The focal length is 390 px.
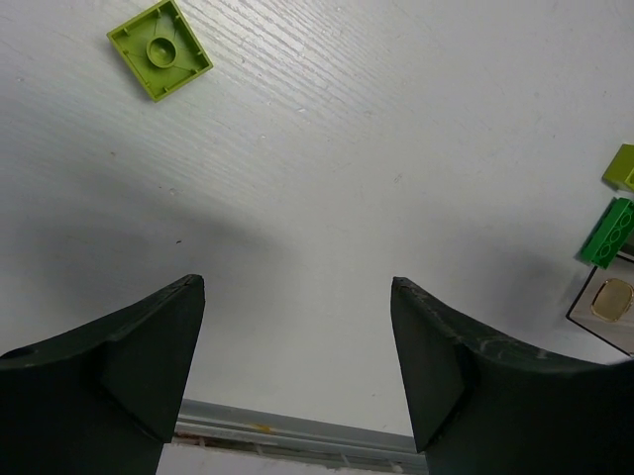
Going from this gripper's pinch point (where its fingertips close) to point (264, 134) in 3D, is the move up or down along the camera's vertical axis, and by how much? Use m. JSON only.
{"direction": "up", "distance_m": 0.077}

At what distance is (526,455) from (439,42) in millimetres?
237

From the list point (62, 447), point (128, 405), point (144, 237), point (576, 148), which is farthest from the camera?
point (576, 148)

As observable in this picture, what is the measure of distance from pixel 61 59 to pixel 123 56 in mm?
35

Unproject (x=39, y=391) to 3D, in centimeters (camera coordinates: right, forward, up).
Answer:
(-4.2, 6.0, -2.4)

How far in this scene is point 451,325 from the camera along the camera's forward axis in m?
0.10

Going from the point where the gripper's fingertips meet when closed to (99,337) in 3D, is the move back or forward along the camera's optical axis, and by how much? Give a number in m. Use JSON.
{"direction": "back", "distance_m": 0.064}

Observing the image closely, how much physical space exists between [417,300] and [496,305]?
0.899 ft

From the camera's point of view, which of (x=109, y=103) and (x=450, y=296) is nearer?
(x=109, y=103)

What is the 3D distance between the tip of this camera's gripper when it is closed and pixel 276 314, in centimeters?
12.4

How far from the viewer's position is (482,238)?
0.31 m

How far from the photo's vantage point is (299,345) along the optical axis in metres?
0.28

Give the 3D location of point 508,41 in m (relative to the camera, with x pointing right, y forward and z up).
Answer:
(0.130, 0.251, 0.131)

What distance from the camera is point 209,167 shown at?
215mm

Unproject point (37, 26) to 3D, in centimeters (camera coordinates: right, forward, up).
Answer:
(-11.8, 16.7, 9.3)

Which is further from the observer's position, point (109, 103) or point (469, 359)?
point (109, 103)

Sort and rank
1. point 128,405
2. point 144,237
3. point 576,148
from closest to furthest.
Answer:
point 128,405 → point 144,237 → point 576,148

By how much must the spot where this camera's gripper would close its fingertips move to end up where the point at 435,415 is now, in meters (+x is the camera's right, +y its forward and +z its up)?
(0.036, -0.054, -0.026)

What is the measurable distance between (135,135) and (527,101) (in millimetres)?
261

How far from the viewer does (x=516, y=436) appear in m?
0.06

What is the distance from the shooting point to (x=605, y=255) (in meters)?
0.36

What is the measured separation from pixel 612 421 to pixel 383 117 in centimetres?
21.9

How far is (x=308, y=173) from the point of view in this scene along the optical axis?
237 mm

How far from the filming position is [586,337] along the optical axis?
0.43 metres

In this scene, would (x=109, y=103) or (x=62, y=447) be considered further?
(x=109, y=103)

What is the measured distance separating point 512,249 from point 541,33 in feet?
0.54

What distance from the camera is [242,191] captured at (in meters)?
0.23
